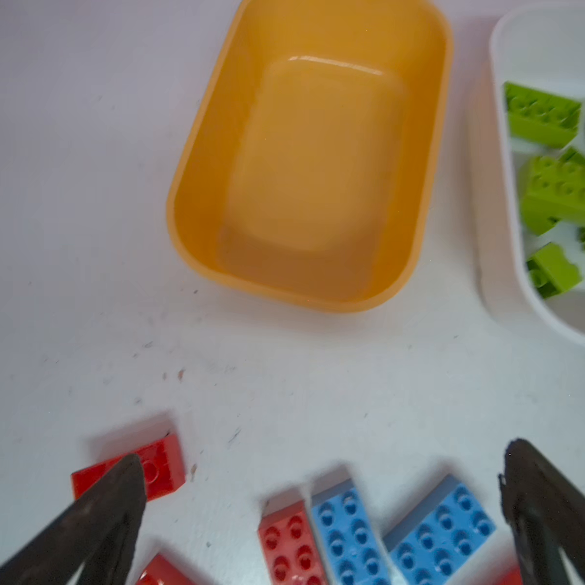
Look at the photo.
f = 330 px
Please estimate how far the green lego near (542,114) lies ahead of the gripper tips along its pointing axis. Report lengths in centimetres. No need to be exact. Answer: 24 cm
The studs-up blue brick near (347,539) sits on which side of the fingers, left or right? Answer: right
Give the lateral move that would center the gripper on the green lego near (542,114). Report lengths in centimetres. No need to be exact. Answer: right by 21 cm
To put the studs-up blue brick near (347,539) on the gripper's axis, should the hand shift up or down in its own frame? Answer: down
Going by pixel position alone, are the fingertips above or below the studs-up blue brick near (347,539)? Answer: above
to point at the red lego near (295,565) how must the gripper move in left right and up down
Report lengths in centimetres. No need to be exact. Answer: right by 0 cm, then down by 15 cm
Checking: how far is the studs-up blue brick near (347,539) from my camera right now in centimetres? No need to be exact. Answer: 20 cm
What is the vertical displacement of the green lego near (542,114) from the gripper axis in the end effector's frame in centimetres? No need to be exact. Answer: up by 9 cm
